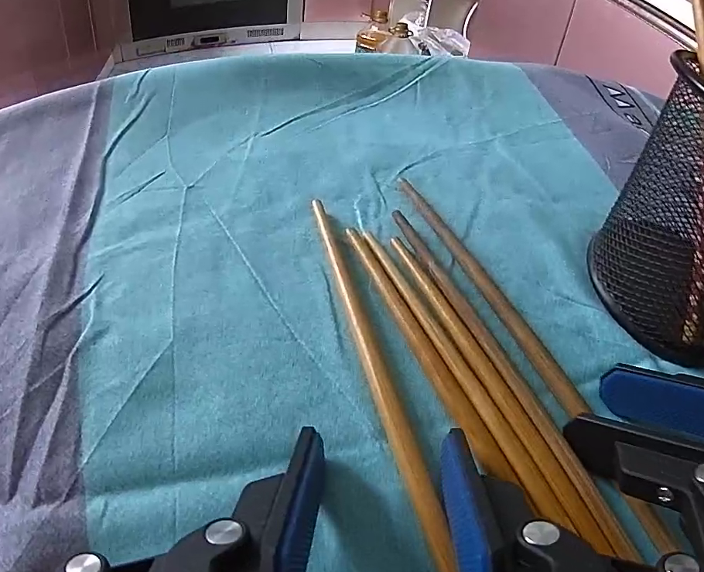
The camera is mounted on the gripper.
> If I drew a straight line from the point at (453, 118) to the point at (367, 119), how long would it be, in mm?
Roughly 49 mm.
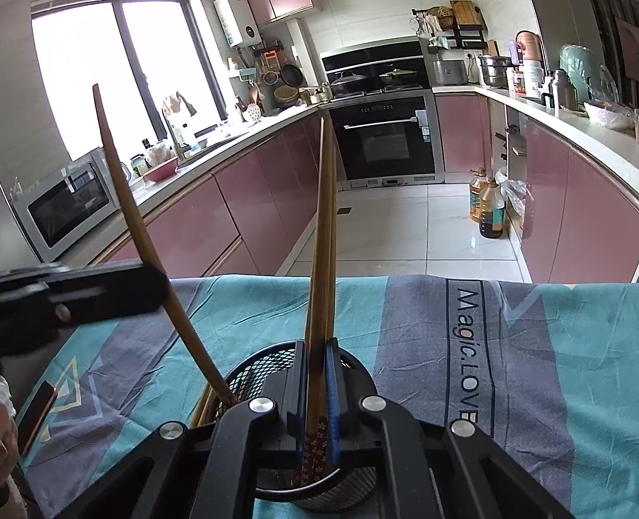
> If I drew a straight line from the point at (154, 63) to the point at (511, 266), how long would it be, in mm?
Roughly 2552 mm.
